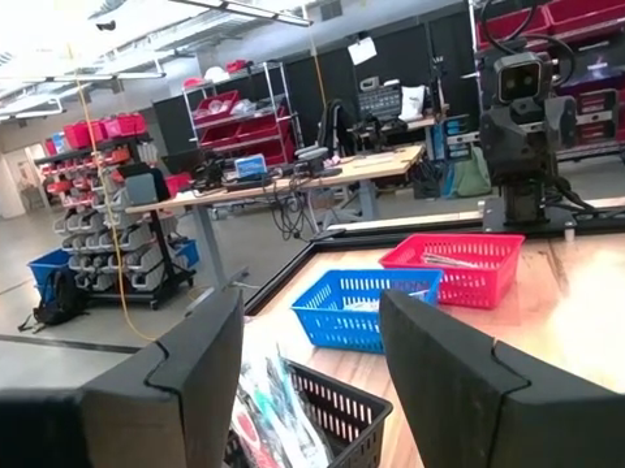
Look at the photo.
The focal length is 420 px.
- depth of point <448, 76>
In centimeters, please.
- 444.6 centimeters.
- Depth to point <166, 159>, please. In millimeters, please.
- 3010 millimeters.
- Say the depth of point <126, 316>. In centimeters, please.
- 305.7 centimeters.
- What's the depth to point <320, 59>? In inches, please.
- 193.5 inches.
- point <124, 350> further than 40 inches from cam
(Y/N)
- Y.
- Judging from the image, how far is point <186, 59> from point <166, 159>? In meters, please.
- 3.036 meters.
